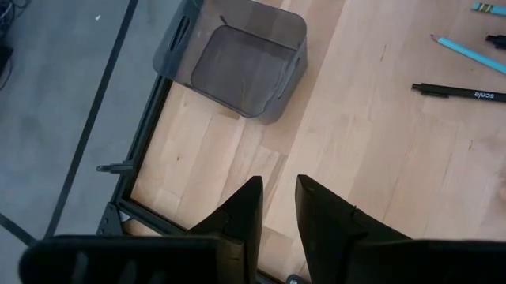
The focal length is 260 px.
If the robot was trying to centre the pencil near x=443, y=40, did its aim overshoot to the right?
no
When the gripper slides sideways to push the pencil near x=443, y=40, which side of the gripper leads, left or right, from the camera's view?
right
